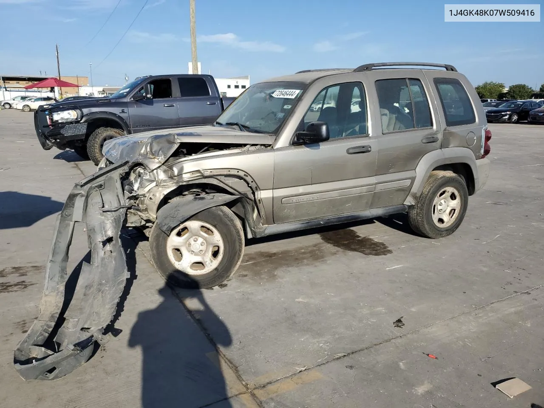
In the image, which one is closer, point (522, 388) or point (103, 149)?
point (522, 388)

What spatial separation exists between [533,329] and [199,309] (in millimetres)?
2660

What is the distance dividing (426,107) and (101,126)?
7.43m

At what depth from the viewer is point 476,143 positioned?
17.6 ft

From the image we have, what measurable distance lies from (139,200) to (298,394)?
7.16ft

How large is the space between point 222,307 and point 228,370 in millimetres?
845

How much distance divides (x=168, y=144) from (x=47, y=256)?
2160 mm

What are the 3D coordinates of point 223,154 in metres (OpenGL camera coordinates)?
(-0.44, 0.46, -4.00)

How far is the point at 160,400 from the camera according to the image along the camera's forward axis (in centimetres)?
260

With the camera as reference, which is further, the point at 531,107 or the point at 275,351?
the point at 531,107

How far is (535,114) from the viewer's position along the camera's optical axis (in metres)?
24.8

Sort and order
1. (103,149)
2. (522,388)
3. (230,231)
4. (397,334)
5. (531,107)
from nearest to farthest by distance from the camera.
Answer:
(522,388)
(397,334)
(230,231)
(103,149)
(531,107)

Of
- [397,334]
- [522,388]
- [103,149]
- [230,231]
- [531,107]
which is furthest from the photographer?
[531,107]

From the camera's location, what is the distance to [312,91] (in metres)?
4.41

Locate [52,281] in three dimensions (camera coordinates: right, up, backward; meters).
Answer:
(-1.68, -0.59, -3.32)

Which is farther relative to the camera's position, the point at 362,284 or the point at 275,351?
the point at 362,284

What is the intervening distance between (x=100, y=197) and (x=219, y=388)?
1.85 meters

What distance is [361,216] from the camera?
188 inches

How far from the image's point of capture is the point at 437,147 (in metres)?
5.05

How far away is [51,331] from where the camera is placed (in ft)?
10.4

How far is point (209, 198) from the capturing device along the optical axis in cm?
395

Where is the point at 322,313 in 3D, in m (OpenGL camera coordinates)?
(0.42, -0.91, -3.60)

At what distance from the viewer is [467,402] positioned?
8.55 ft
